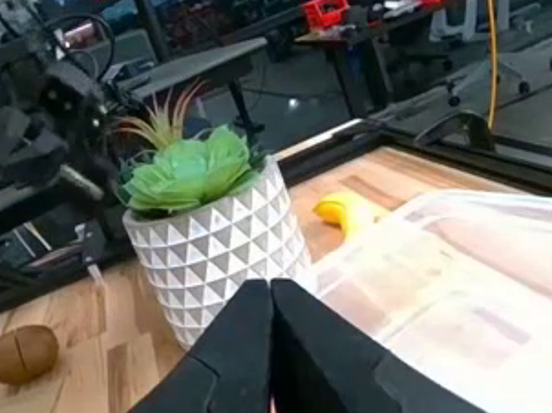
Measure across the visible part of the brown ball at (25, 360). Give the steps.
Actual size ≈ 4.7 cm
Edge pixels: (11, 331), (34, 376)
Size in the image = sqrt((34 - 11)^2 + (376 - 331)^2) = 51 px
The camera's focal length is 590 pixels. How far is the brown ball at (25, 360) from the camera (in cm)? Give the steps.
Depth = focal length * actual size / size in the image = 590 * 4.7 / 51 = 54.4 cm
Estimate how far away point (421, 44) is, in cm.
389.0
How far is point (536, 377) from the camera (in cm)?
26.2
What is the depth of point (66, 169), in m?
0.585
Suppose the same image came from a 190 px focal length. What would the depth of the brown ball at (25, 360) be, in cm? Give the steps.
Depth = focal length * actual size / size in the image = 190 * 4.7 / 51 = 17.5 cm
